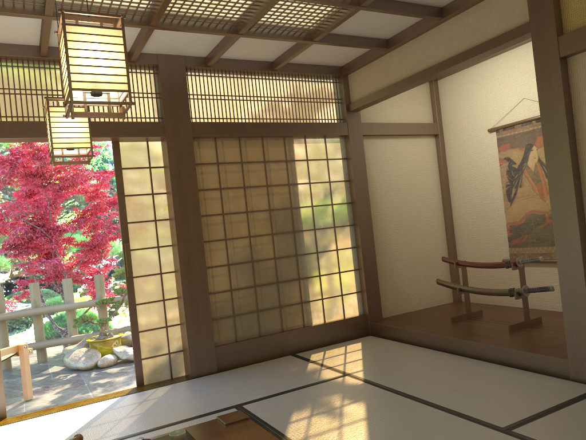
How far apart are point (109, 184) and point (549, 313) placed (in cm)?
600

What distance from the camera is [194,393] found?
13.7 feet

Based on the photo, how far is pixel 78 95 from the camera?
207cm

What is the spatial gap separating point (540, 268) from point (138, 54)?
4.47m

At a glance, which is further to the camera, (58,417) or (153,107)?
(153,107)

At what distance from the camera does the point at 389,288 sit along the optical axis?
19.2 feet

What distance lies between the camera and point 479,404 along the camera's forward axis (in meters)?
3.30

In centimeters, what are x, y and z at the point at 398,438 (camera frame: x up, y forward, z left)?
(-126, 292, -61)

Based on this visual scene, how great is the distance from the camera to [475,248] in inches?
238

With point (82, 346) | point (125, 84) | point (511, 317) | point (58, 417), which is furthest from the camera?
point (82, 346)

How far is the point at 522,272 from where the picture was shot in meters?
4.66

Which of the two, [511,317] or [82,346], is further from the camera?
[82,346]

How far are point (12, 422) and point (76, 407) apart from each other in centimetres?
46

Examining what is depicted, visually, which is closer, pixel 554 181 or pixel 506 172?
pixel 554 181

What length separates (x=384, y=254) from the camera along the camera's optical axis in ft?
19.2

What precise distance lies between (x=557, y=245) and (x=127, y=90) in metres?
3.05

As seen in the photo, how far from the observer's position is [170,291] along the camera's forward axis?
4.79 meters

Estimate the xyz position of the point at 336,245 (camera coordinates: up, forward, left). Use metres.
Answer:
(-0.28, 5.57, -0.48)

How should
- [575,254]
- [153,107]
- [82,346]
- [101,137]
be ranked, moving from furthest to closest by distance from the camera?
[82,346] → [153,107] → [101,137] → [575,254]

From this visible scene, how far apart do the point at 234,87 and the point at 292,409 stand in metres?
3.14

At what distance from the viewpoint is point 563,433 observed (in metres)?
2.76

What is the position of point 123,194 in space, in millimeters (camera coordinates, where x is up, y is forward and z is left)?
(233, 4633, 1549)

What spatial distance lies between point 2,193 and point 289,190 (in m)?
6.86
